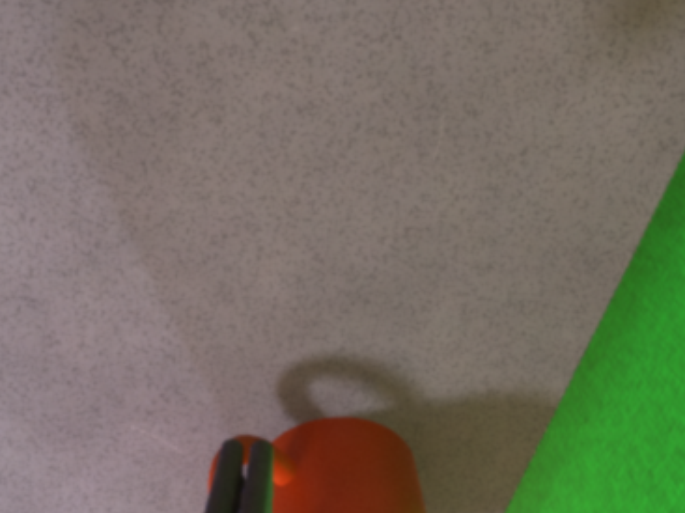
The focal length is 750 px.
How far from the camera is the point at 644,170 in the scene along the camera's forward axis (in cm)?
24.1

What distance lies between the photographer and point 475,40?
0.21 metres

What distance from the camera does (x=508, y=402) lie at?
11.35 inches

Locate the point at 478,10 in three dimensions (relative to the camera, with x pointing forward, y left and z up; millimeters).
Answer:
(210, -37, 67)

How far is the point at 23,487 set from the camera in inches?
11.44

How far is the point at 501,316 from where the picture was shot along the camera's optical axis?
0.27 metres

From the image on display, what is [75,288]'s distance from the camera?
245 millimetres

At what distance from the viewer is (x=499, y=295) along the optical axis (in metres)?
0.26

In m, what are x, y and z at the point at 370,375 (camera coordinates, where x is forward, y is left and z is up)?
(0.276, -0.010, -0.044)

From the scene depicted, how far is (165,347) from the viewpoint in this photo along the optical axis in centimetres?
26.1

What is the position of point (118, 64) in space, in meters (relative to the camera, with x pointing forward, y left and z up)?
(0.208, 0.063, 0.054)

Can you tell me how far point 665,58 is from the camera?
223 mm
